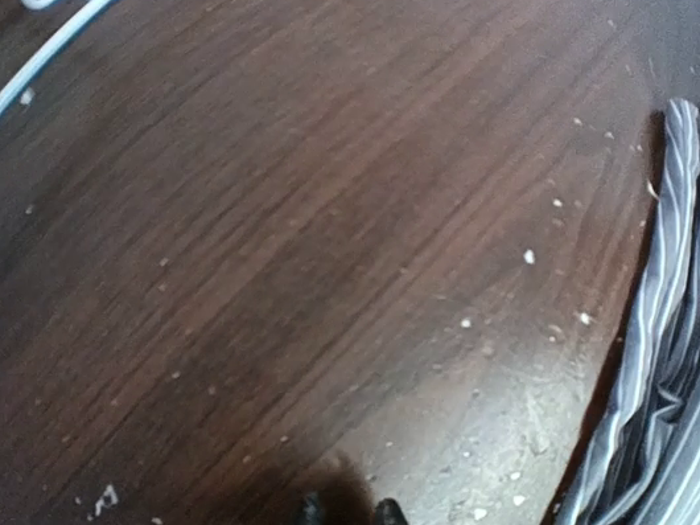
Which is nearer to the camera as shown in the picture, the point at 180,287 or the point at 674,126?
the point at 180,287

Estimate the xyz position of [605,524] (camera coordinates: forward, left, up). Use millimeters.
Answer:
(106, -80, -80)

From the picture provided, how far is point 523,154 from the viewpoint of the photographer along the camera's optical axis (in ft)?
0.41

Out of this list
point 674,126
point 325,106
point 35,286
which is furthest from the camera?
point 674,126

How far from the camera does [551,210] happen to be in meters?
0.12

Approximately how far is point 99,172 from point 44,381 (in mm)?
54

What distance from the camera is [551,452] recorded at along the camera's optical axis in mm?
108

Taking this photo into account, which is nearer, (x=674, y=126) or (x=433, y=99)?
(x=433, y=99)

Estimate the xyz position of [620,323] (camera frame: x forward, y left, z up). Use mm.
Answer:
(121, -85, -18)

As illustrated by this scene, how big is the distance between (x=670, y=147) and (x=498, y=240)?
3.87 inches

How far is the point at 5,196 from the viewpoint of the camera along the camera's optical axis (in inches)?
3.67

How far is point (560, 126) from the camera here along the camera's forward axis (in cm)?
13.2

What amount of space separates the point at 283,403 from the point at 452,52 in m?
0.11

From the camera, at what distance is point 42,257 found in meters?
0.09

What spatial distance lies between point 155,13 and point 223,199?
67mm

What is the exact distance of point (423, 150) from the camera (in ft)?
0.39

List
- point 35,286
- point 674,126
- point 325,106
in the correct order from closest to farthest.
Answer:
point 35,286, point 325,106, point 674,126

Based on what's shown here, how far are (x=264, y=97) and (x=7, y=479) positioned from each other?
12.1cm

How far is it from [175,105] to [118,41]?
32mm

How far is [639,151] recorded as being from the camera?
5.46 inches

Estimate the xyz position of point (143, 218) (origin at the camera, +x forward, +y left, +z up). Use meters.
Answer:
(0.100, 0.050, 0.011)

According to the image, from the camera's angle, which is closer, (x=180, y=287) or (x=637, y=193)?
(x=180, y=287)

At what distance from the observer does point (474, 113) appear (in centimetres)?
12.5
